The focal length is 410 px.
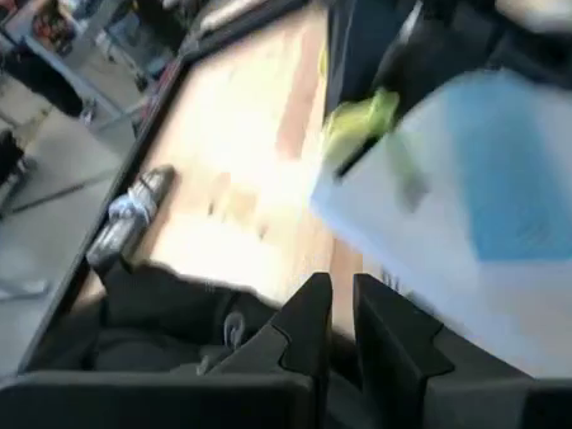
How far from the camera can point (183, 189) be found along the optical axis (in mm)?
541

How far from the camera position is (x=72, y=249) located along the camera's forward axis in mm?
2554

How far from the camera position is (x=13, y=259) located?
302.3cm

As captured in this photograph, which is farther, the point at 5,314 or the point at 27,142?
the point at 27,142

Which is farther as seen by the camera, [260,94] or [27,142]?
[27,142]

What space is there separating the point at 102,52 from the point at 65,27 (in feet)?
1.247

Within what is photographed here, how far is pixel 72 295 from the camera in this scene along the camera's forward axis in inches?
20.91

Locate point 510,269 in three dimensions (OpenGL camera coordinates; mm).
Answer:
(129, -32, -229)

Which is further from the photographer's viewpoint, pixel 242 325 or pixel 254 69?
pixel 254 69

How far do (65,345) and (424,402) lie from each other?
374 mm

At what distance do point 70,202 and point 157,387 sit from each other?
3.360m

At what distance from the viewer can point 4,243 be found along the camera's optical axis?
332.7 centimetres

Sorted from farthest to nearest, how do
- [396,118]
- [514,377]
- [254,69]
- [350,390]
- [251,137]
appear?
1. [254,69]
2. [251,137]
3. [350,390]
4. [396,118]
5. [514,377]

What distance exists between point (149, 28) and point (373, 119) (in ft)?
11.140

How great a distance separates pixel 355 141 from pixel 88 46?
3676 mm

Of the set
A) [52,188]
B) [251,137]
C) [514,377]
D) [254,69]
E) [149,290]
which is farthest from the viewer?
[52,188]

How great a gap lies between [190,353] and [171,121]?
483 mm

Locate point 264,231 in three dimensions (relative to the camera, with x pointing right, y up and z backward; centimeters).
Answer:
(-2.0, -1.7, -40.1)

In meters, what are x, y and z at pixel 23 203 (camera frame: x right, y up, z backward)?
(-2.256, 0.092, -3.616)

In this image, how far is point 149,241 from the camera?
51.8 centimetres

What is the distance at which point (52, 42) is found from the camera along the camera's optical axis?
3.130m

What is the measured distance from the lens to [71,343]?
35.7cm

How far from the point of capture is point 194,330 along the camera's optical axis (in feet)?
1.023
